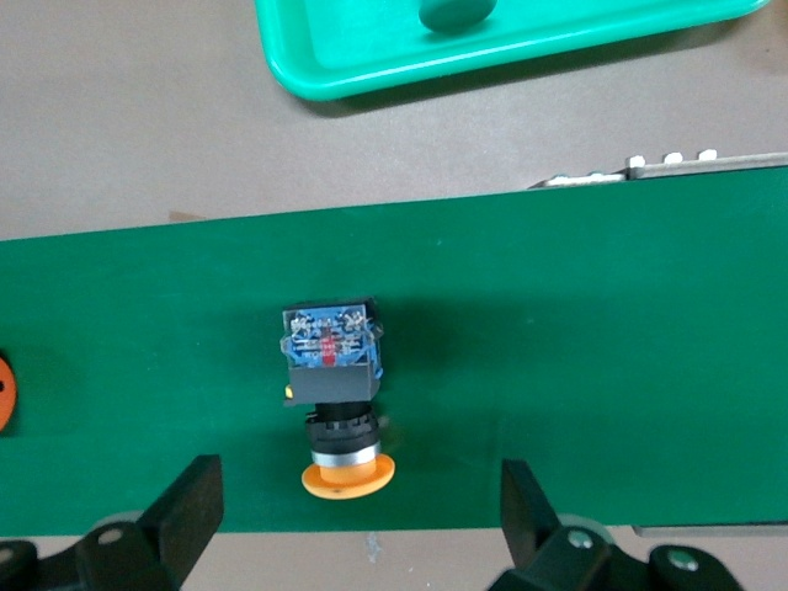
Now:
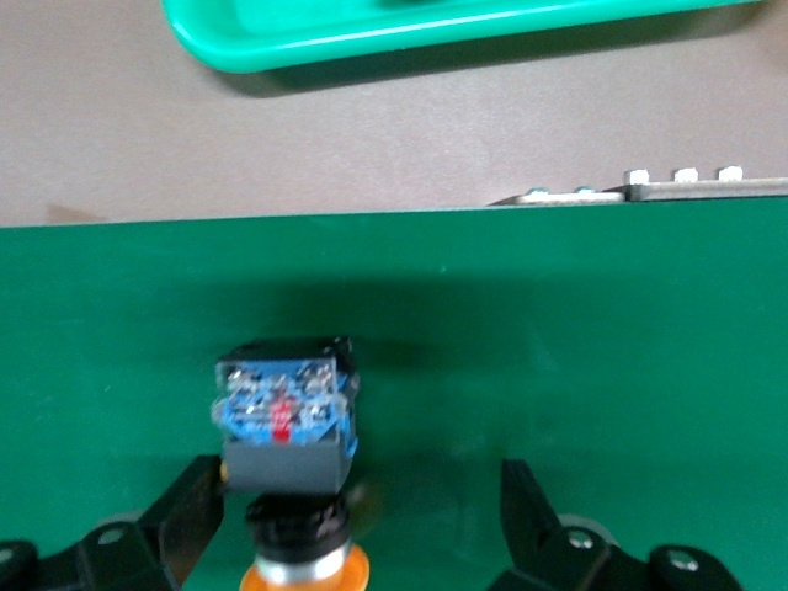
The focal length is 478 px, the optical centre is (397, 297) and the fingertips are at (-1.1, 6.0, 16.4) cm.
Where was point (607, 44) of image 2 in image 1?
[611, 59]
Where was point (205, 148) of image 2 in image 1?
[291, 160]
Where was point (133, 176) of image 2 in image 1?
[235, 185]
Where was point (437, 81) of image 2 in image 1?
[475, 97]
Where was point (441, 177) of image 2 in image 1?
[481, 173]
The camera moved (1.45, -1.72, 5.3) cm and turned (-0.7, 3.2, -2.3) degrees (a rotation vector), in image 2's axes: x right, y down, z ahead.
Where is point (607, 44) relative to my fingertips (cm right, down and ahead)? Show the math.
In image 1: (611, 59)
Lens distortion: small, but the parallax is too slight for a reliable depth
Estimated depth ~ 19.7 cm
Right of the camera ~ 8.8 cm
Down from the camera ~ -10.6 cm
Offset = (right, down, depth) - fingertips = (8.8, -10.6, 19.7) - (-1.1, 6.0, 16.4) = (9.9, -16.6, 3.3) cm
Between the fingers? no
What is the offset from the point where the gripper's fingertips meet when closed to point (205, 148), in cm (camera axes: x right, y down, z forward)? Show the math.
In image 1: (291, 160)
Lens distortion: small
Corrected for the turn = (291, 160) rotated by (0.7, -3.2, 2.3) degrees = (268, 147)
Shift in x = 268 - 205 = 63 px
Pixels from centre = 268 - 397 = -129 px
Depth = (focal length * move right - pixels from centre * move ahead) / shift = (478 * 1.45 - (-129) * 5.3) / 63 = (693.1 - (-683.7)) / 63 = 1376.8 / 63 = 21.9 cm
Right of the camera = (x - centre x) * depth / focal length = (205 - 397) * 21.9 / 478 = -8.8 cm
Down from the camera = (y - centre y) * depth / focal length = (148 - 297) * 21.9 / 478 = -6.8 cm
Offset = (right, down, depth) - fingertips = (-8.8, -6.8, 21.9) - (-1.1, 6.0, 16.4) = (-7.7, -12.8, 5.5) cm
Between the fingers? no
